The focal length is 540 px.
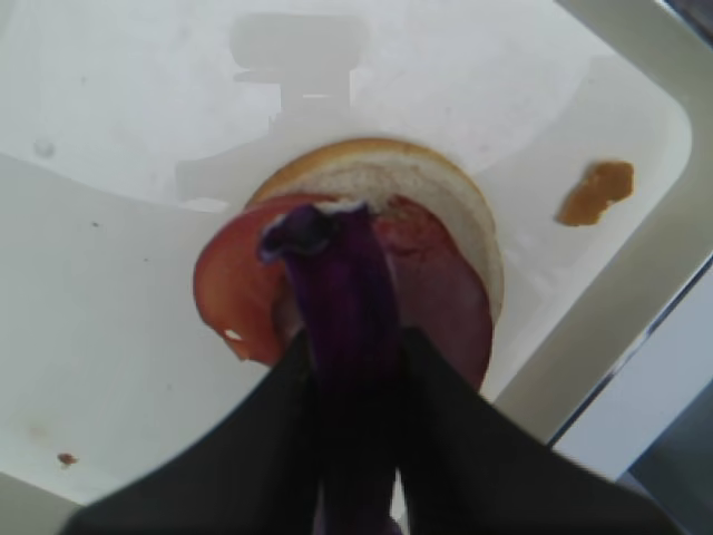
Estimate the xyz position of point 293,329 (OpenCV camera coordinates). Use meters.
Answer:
(-0.018, 0.025, 0.153)

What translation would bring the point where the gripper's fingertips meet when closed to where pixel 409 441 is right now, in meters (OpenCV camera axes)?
(0.008, 0.009, -0.020)

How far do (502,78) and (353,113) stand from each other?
0.151 feet

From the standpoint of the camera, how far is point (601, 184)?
17.8cm

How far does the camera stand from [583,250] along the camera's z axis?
0.615ft

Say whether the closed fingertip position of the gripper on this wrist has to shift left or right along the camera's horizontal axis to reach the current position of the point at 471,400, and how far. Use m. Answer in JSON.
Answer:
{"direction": "right", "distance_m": 0.017}

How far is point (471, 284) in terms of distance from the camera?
0.150 metres

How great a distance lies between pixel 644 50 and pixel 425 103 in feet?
0.215

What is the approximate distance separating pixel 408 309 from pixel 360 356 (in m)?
0.050

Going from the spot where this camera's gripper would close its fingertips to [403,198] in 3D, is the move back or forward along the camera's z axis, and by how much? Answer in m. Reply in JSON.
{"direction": "forward", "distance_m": 0.023}

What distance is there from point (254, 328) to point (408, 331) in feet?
0.213

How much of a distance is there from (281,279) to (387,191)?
0.132 feet

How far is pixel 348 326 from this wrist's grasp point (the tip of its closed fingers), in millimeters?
24

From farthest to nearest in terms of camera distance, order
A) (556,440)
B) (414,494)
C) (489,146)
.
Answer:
(556,440) > (489,146) > (414,494)

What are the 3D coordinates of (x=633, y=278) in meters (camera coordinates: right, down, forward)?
(0.093, 0.012, 0.185)

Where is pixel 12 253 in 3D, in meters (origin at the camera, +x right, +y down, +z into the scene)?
(-0.108, 0.004, 0.172)

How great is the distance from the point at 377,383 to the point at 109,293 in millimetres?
115

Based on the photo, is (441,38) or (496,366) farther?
(496,366)

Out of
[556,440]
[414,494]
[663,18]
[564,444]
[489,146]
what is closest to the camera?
[414,494]

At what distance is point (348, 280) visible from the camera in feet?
0.331

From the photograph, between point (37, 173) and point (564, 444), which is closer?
point (37, 173)

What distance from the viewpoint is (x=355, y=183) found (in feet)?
0.526

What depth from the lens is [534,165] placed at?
17.5cm

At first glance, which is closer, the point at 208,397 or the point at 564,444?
the point at 208,397

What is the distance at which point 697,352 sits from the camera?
0.207m

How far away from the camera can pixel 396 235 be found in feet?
0.475

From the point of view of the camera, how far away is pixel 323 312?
10.1 cm
